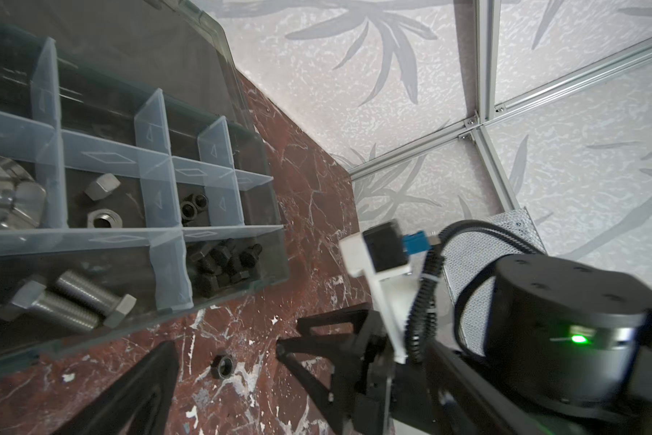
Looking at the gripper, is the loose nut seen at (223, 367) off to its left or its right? left
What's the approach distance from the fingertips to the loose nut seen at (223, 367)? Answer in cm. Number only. 10.8
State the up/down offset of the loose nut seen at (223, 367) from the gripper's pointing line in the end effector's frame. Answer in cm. 16.7 down
